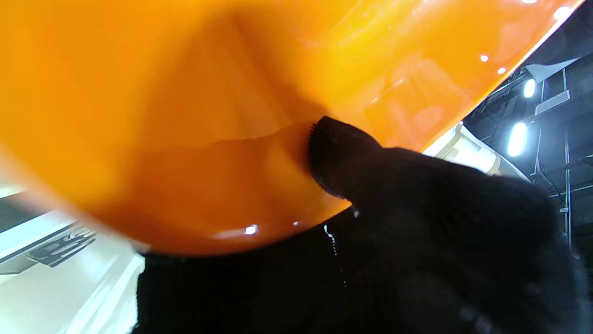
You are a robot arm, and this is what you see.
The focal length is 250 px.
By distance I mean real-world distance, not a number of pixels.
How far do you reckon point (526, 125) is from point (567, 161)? 0.63 metres
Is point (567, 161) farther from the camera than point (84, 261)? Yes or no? Yes
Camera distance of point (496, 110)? 3.50 metres
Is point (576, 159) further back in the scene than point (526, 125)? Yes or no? No
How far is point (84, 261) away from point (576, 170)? 4.10 metres
